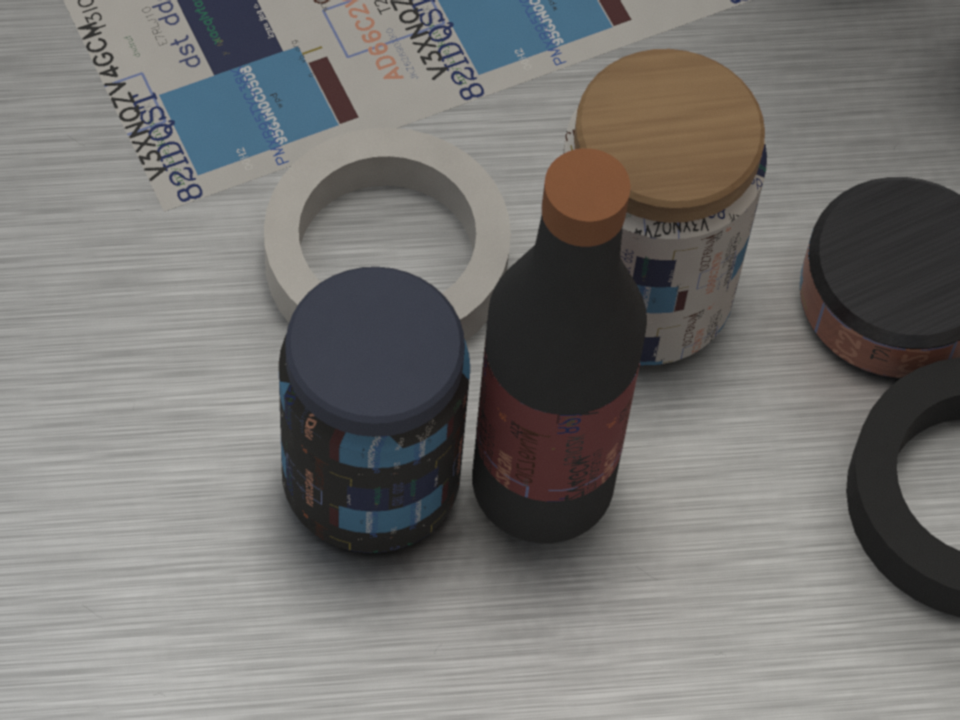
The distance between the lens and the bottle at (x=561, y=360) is 106 cm.
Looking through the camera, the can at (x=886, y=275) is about 122 cm away.
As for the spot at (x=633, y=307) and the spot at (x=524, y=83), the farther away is the spot at (x=524, y=83).
